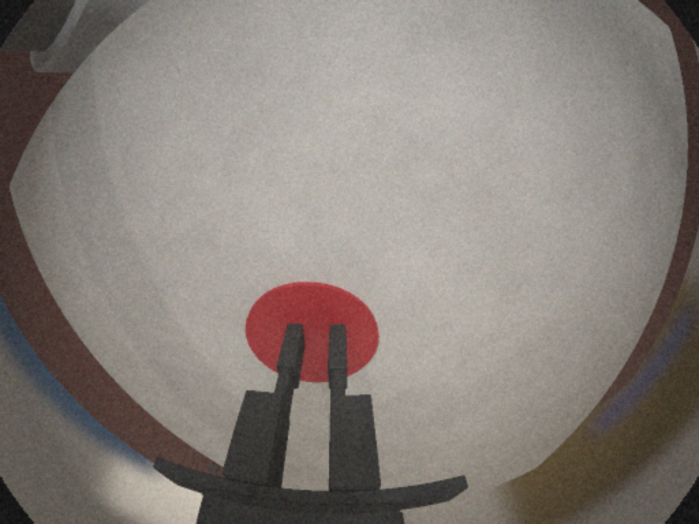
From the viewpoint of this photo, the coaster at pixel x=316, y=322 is 5.9 inches away.
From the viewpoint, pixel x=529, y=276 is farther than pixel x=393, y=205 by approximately 1.0 inches.
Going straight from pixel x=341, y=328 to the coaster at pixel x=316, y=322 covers 0.6 inches.
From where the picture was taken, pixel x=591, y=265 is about 5.9 inches away.
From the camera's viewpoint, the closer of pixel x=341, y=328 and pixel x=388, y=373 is pixel x=341, y=328.
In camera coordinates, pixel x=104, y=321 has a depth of 6.1 inches.
